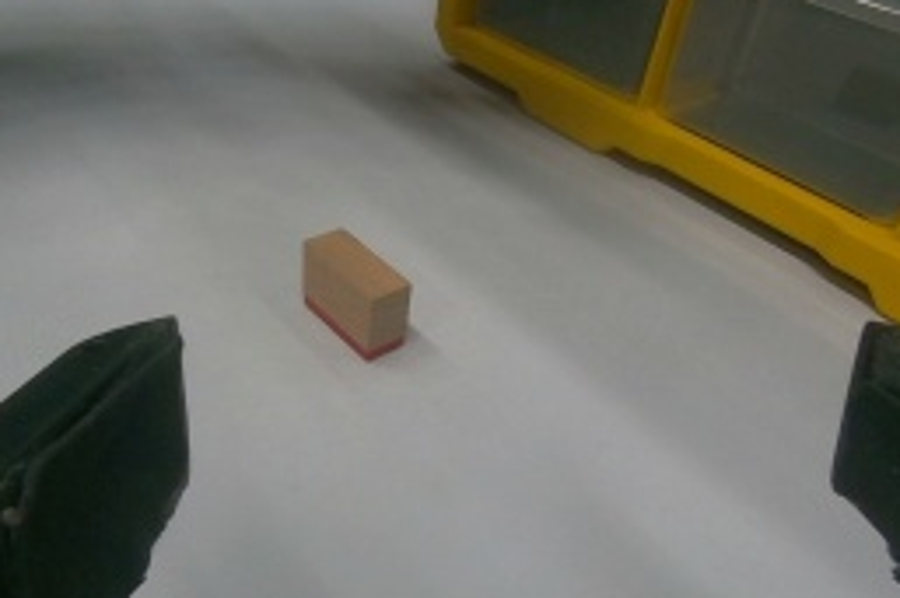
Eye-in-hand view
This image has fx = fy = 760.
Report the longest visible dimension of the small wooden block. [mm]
Looks like 42 mm.
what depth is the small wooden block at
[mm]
Its depth is about 223 mm.
